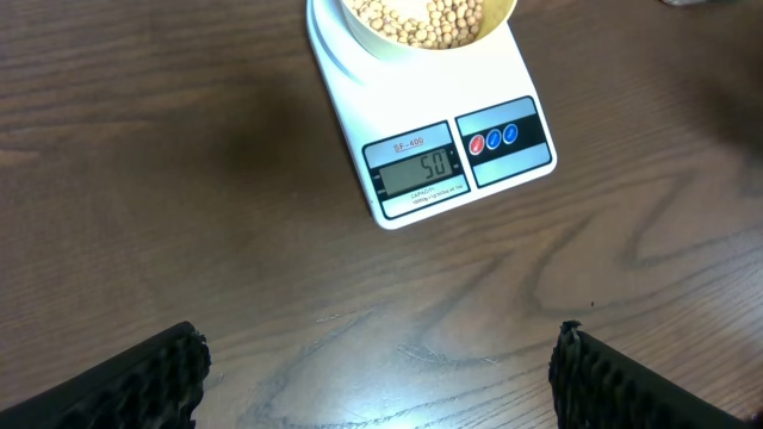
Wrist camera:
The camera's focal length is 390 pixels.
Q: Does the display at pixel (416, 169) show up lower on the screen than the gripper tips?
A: No.
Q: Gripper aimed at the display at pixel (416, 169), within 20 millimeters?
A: No.
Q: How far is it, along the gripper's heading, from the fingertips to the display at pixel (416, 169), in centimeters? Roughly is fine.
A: 19 centimeters.
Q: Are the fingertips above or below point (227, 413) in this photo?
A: Above.
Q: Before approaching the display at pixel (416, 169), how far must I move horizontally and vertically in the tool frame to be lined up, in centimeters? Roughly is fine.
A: 2 centimeters right, 2 centimeters down.
